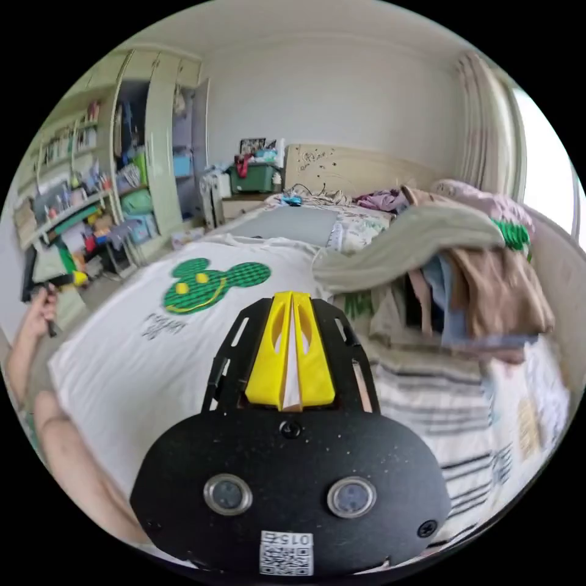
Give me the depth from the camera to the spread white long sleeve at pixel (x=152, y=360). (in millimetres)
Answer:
I'd say 252 millimetres.
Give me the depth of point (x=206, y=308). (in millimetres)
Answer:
I'd say 377 millimetres.
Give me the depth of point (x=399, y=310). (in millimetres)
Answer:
I'd say 317 millimetres.
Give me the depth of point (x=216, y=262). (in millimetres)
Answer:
I'd say 559 millimetres.
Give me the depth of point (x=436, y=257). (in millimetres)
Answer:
I'd say 255 millimetres.
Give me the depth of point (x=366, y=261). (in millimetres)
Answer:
I'd say 397 millimetres.
